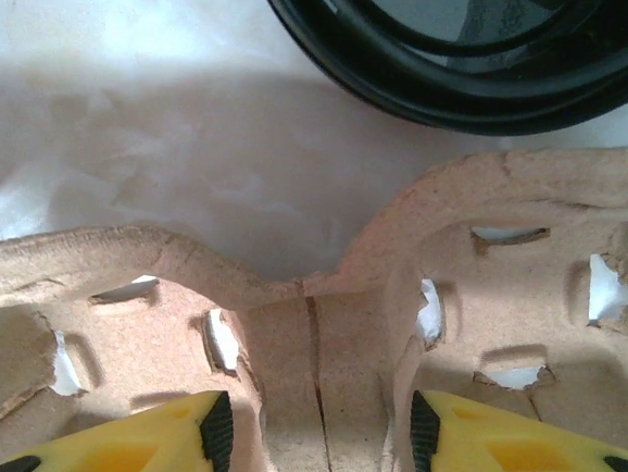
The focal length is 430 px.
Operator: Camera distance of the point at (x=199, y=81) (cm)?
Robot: 10 centimeters
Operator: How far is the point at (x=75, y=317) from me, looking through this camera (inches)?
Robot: 5 inches
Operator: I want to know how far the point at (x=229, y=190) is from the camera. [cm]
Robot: 11 centimeters
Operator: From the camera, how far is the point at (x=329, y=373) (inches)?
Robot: 3 inches
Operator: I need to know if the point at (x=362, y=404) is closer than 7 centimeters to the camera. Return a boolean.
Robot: False
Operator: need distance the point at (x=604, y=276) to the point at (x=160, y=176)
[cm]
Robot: 12 centimeters
